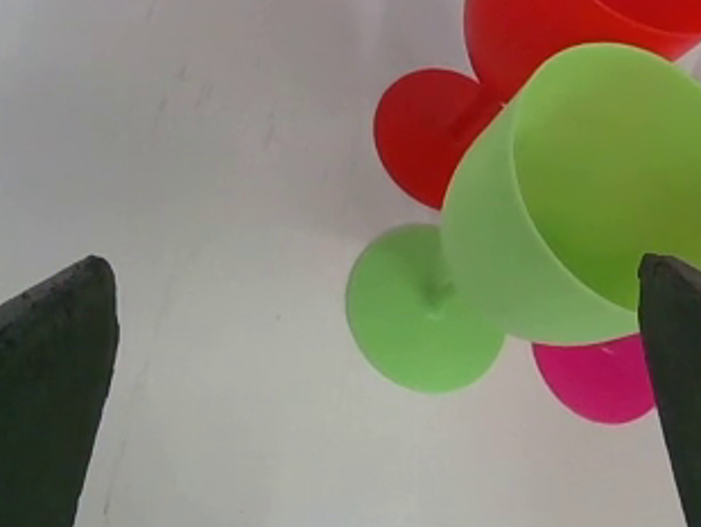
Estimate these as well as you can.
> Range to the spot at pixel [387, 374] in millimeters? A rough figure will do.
That's 382 millimetres.
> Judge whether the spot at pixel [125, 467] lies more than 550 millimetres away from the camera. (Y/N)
N
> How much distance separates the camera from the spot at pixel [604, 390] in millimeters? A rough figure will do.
About 407 millimetres.
